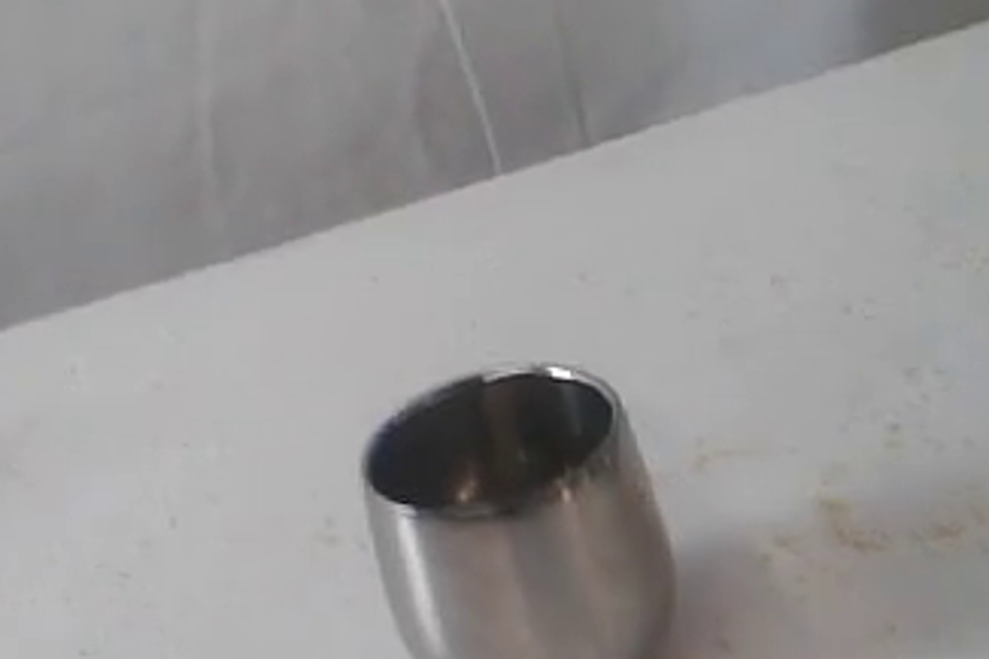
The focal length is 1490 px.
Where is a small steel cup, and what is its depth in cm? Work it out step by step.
Pixel: (502, 548)
Endpoints: (388, 587), (654, 503)
Size in the image = √((654 - 388)² + (587 - 503)²) = 279 px
Physical size ≈ 6.8 cm
Depth = focal length · physical size / size in the image = 1490 · 6.8 / 279 = 36.3 cm
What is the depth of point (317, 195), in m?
0.793
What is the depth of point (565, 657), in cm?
35.7
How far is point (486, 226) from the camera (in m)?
0.660
